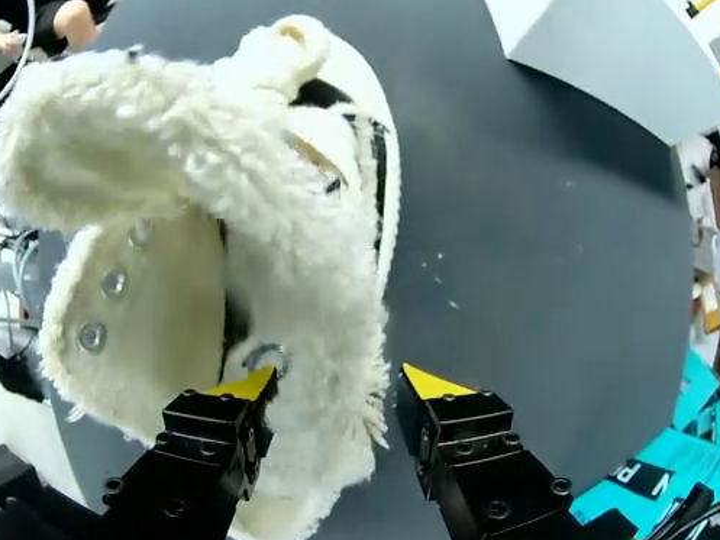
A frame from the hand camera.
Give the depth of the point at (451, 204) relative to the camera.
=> 16.6 cm
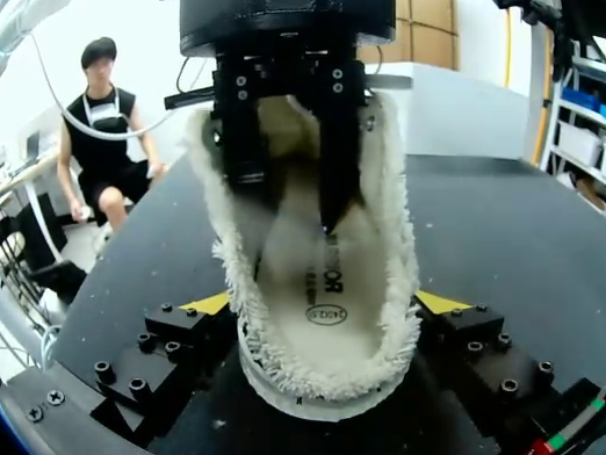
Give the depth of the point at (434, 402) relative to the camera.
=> 7.7 cm
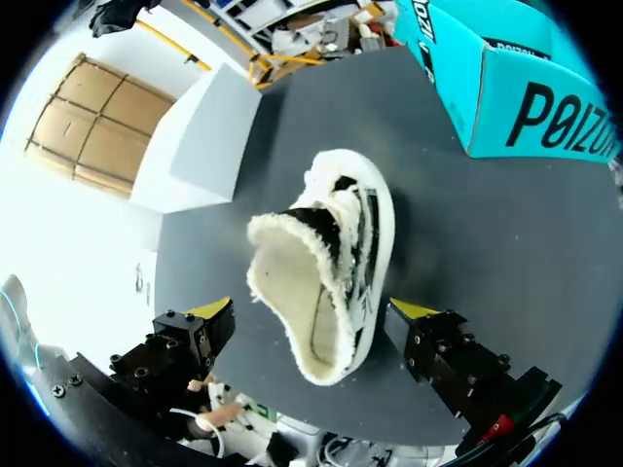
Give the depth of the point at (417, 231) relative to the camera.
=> 20.5 cm
